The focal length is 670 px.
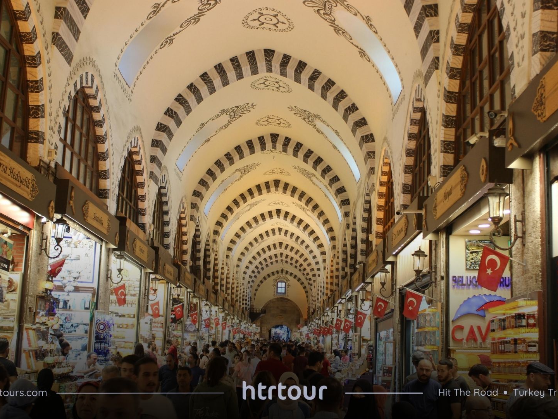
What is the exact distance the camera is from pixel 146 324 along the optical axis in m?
12.8

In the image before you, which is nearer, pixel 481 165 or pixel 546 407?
pixel 546 407

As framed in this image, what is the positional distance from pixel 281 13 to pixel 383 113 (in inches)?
95.4

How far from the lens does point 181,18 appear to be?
10316 mm

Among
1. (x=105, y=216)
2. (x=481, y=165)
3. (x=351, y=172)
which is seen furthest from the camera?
(x=351, y=172)

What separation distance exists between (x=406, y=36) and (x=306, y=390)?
593cm

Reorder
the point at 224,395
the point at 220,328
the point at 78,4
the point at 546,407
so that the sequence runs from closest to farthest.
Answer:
the point at 546,407, the point at 224,395, the point at 78,4, the point at 220,328

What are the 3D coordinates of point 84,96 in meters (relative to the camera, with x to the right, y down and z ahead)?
(-2.64, -1.53, 9.14)

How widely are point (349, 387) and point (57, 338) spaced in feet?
13.0

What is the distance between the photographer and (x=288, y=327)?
49121mm

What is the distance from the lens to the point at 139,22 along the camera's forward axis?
31.0 ft

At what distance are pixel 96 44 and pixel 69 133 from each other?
4.06 ft

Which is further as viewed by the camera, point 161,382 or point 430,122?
point 430,122

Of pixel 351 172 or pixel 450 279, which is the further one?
pixel 351 172

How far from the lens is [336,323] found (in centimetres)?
2133

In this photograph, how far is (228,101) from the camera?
568 inches

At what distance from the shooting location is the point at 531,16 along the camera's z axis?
4.80m

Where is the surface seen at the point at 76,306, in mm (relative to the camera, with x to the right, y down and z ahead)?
(-2793, 1331, 9264)

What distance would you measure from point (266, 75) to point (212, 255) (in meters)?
10.2

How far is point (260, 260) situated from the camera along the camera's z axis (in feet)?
126

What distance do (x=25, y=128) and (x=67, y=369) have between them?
3.09m

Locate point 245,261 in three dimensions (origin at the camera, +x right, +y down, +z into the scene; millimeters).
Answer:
(-1751, 2757, 35514)

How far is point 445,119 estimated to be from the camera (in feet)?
25.0
